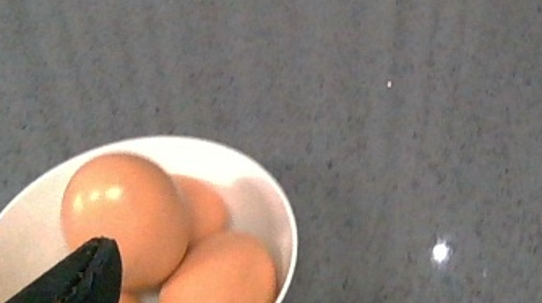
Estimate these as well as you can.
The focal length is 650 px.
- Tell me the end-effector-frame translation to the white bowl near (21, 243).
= left 125mm, down 101mm, forward 119mm
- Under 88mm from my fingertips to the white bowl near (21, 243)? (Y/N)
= N
